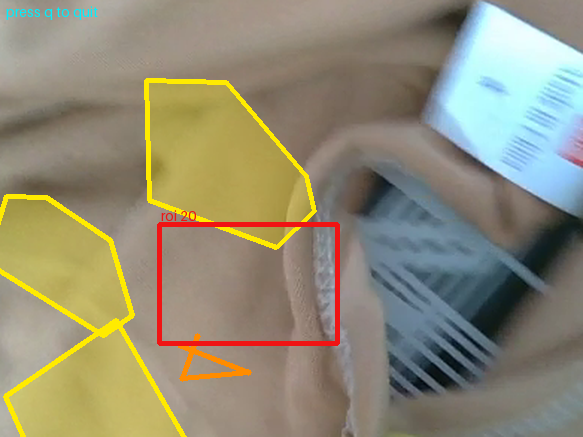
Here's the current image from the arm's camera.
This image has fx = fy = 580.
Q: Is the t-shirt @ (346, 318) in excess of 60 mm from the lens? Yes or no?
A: yes
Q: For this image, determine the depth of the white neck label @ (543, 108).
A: The white neck label @ (543, 108) sits about 102 mm away.
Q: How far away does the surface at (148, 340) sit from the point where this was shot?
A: I'd say 126 mm.
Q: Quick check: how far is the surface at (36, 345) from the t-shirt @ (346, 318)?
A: roughly 68 mm
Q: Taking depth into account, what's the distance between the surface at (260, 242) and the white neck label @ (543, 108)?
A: It comes to 62 mm.
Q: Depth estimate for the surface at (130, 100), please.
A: The depth is 116 mm.
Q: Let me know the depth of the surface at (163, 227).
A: About 125 mm.
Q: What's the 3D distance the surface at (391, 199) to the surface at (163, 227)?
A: They're about 47 mm apart.
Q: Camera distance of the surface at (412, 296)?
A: 116 mm, roughly.
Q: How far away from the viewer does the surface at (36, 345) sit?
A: 129 mm or so.
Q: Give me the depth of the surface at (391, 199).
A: It's about 117 mm away.
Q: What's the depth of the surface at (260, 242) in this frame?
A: It's about 124 mm away.
